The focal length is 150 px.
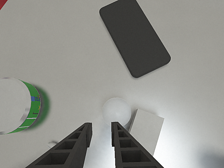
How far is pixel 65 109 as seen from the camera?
9.57 inches

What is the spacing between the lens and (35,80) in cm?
25.7

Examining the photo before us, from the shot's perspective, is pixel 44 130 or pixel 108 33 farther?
pixel 108 33

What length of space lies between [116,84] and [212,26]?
0.641ft

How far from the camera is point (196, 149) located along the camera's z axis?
217mm

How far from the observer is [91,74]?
0.253 metres

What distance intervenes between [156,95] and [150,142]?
0.075m

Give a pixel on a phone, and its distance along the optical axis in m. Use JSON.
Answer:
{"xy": [134, 37], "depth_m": 0.253}

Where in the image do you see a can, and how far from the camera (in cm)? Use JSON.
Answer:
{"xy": [17, 105], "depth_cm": 21.4}

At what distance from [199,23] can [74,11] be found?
0.228 meters

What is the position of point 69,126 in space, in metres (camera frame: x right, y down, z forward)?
(-0.067, 0.068, 0.237)

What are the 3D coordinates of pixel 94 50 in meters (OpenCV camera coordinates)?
(-0.031, -0.060, 0.262)

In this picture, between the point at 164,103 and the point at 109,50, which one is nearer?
the point at 164,103

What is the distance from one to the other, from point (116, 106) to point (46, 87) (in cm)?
13.2

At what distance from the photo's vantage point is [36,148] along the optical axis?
23.3 cm

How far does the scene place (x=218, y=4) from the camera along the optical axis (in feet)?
0.866

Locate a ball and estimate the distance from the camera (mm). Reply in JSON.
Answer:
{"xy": [116, 111], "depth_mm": 194}

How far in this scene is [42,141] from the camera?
0.235 meters

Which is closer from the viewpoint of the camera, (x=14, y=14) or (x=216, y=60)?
(x=216, y=60)

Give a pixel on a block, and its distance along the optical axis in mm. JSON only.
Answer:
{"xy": [146, 129], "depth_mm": 198}

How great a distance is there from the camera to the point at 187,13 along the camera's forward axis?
26.5 centimetres
